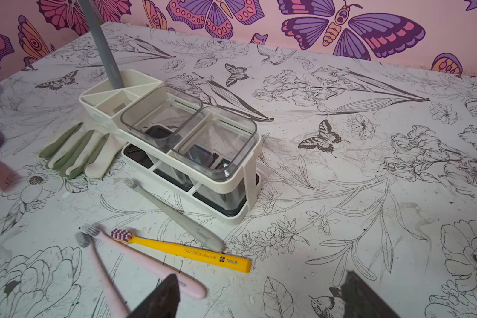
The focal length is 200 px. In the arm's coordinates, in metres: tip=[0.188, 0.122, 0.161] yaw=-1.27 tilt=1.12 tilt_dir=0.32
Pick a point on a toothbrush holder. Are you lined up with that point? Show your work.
Toothbrush holder: pixel (250, 193)
Spot straight below the gripper: (268, 315)
Offset right in the picture ~ -0.020 m
Offset up in the picture ~ 0.118 m
Picture right, in the arm's axes = (cos(yaw), sin(yaw)) = (cos(-1.27), sin(-1.27)) = (0.296, -0.955)
Picture up, in the arm's axes = (-sin(yaw), cos(yaw)) = (0.955, 0.296)
Move = offset right * picture right + offset up * picture up = -0.020 * (0.296, -0.955) + 0.118 * (0.955, 0.296) = (0.107, 0.054) m
Goal = tip + move = (0.188, 0.122) + (0.107, 0.054) = (0.295, 0.176) m
Length of the move = sqrt(0.107**2 + 0.054**2) = 0.120 m
Lined up (within 0.02 m)? 0.120 >= 0.02, so no
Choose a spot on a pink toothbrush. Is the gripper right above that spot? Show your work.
Pink toothbrush: pixel (153, 264)
Spot straight below the gripper: (268, 315)
Offset right in the picture ~ -0.138 m
Offset up in the picture ~ 0.047 m
Picture right, in the arm's axes = (cos(yaw), sin(yaw)) = (cos(-1.27), sin(-1.27)) = (0.296, -0.955)
Picture up, in the arm's axes = (-sin(yaw), cos(yaw)) = (0.955, 0.296)
Move = offset right * picture right + offset up * picture up = -0.138 * (0.296, -0.955) + 0.047 * (0.955, 0.296) = (0.004, 0.146) m
Goal = tip + move = (0.188, 0.122) + (0.004, 0.146) = (0.192, 0.268) m
Length of the move = sqrt(0.004**2 + 0.146**2) = 0.146 m
Lined up (within 0.02 m)? 0.146 >= 0.02, so no
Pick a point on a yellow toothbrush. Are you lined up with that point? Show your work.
Yellow toothbrush: pixel (190, 252)
Spot straight below the gripper: (268, 315)
Offset right in the picture ~ -0.095 m
Offset up in the picture ~ 0.059 m
Picture right, in the arm's axes = (cos(yaw), sin(yaw)) = (cos(-1.27), sin(-1.27)) = (0.296, -0.955)
Picture up, in the arm's axes = (-sin(yaw), cos(yaw)) = (0.955, 0.296)
Move = offset right * picture right + offset up * picture up = -0.095 * (0.296, -0.955) + 0.059 * (0.955, 0.296) = (0.028, 0.108) m
Goal = tip + move = (0.188, 0.122) + (0.028, 0.108) = (0.216, 0.230) m
Length of the move = sqrt(0.028**2 + 0.108**2) = 0.112 m
Lined up (within 0.02 m)? 0.112 >= 0.02, so no
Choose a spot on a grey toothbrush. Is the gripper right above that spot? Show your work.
Grey toothbrush: pixel (103, 47)
Spot straight below the gripper: (268, 315)
Offset right in the picture ~ -0.189 m
Offset up in the picture ~ 0.235 m
Picture right, in the arm's axes = (cos(yaw), sin(yaw)) = (cos(-1.27), sin(-1.27)) = (0.296, -0.955)
Picture up, in the arm's axes = (-sin(yaw), cos(yaw)) = (0.955, 0.296)
Move = offset right * picture right + offset up * picture up = -0.189 * (0.296, -0.955) + 0.235 * (0.955, 0.296) = (0.168, 0.250) m
Goal = tip + move = (0.188, 0.122) + (0.168, 0.250) = (0.356, 0.372) m
Length of the move = sqrt(0.168**2 + 0.250**2) = 0.301 m
Lined up (within 0.02 m)? 0.301 >= 0.02, so no
